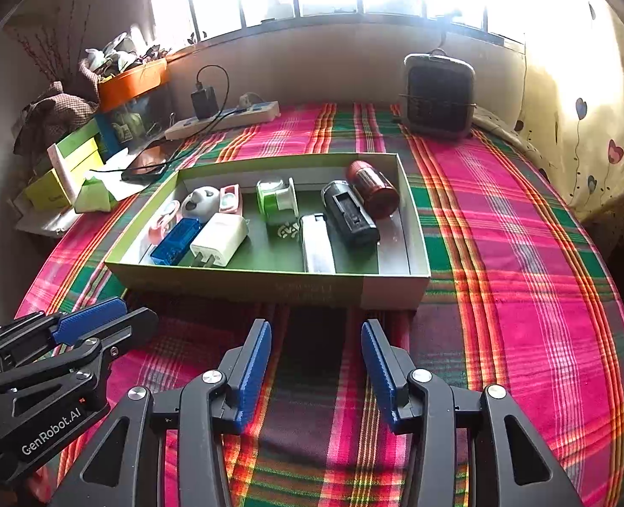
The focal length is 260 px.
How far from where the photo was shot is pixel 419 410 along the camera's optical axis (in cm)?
6.4

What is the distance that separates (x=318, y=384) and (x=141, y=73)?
2.379ft

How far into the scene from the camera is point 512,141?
0.341m

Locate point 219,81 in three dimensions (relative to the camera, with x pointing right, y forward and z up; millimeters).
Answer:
(-237, 535, 444)

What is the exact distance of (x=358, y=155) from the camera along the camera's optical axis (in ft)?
0.758

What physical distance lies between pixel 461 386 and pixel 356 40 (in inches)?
24.06

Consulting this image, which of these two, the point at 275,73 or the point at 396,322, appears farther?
the point at 275,73

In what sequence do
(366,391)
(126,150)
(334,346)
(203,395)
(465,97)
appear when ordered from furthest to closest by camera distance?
1. (126,150)
2. (465,97)
3. (334,346)
4. (366,391)
5. (203,395)

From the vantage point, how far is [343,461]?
98mm

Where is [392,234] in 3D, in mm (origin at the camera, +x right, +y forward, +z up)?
(64, 201, 16)

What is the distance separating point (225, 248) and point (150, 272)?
0.197 feet

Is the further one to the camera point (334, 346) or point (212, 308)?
point (212, 308)

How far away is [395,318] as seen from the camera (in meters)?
0.153

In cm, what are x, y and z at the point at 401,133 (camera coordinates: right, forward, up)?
(13.8, 35.7, 18.6)

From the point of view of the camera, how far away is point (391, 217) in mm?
215

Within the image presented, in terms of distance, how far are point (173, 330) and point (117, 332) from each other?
2.42 inches

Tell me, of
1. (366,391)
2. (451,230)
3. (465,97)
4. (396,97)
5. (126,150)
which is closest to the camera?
(366,391)

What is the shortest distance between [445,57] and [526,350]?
0.387 metres

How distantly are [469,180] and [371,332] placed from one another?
9.80 inches

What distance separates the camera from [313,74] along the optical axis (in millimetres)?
490

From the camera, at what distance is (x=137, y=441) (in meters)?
0.043

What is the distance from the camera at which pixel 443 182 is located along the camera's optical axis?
25.4cm

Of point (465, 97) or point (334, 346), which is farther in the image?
point (465, 97)
